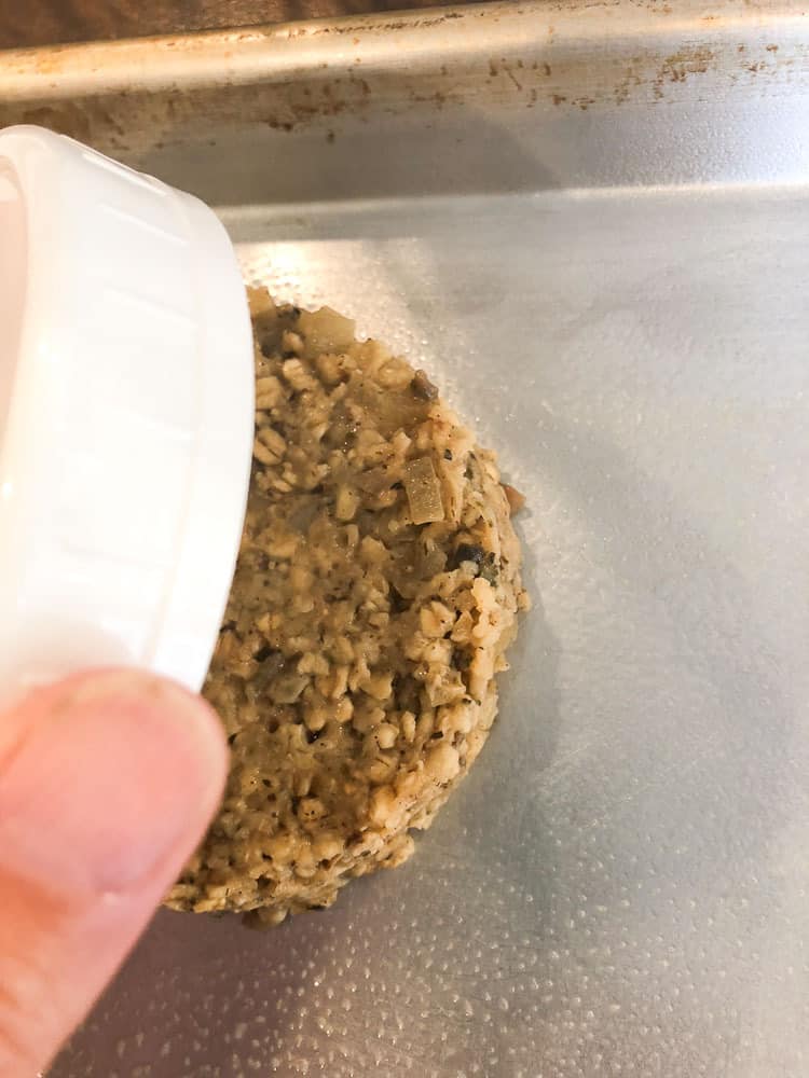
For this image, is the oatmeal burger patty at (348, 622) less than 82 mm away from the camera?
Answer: No
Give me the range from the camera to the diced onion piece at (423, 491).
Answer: The depth is 19 cm.
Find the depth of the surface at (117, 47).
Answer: That's 23 cm.
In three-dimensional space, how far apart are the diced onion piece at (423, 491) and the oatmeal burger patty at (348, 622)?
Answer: They're about 2 cm apart.
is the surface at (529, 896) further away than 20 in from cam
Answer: No
